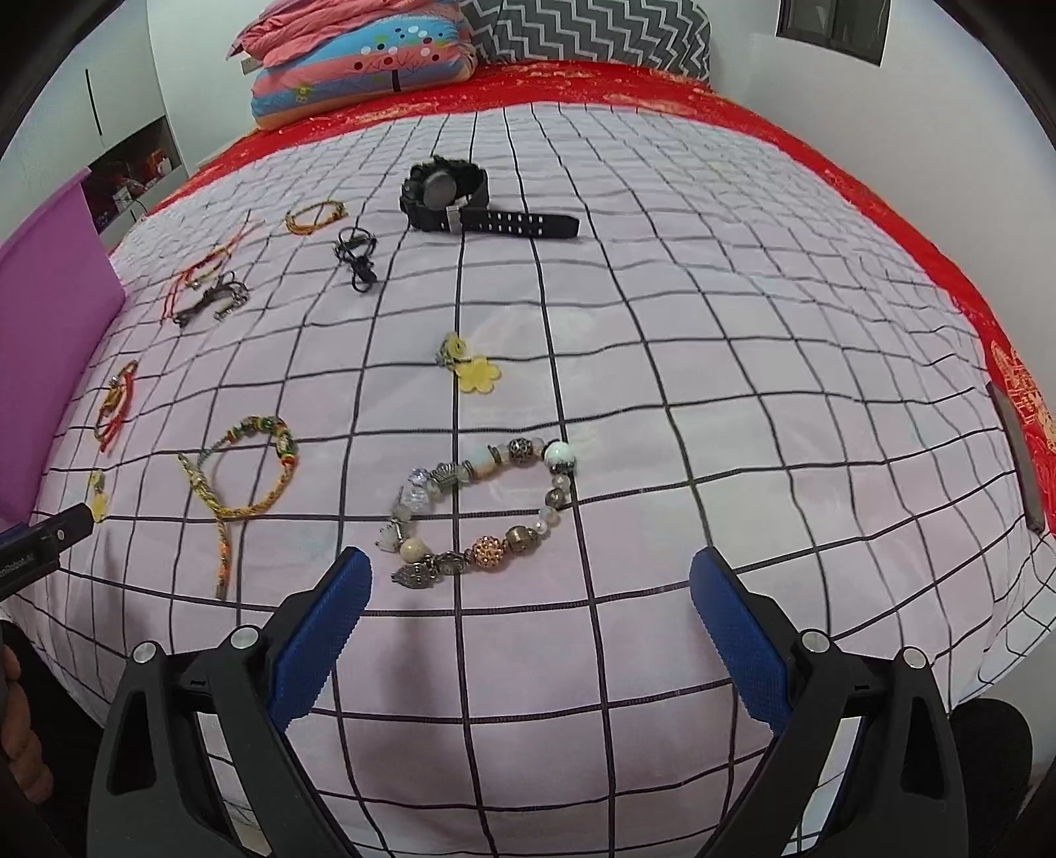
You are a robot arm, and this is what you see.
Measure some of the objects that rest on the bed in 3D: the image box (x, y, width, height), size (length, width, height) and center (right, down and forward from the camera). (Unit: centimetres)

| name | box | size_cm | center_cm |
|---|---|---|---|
| beaded bracelet | [178, 416, 120, 184] | [8.2, 6.3, 1.6] | [-12.8, 2.4, 14.6] |

